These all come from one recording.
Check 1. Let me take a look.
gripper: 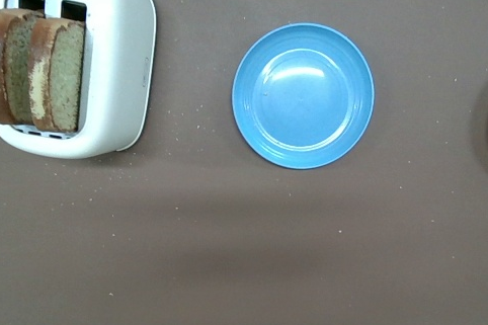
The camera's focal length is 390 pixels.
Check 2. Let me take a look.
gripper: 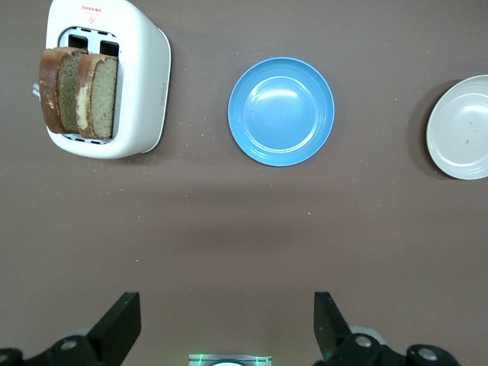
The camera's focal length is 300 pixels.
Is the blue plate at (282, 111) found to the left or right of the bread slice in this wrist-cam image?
right

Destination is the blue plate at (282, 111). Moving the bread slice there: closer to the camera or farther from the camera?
farther

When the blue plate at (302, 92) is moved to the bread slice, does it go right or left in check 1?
left

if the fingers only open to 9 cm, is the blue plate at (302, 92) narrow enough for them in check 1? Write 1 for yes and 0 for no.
0

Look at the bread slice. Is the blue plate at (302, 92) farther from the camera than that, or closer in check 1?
farther

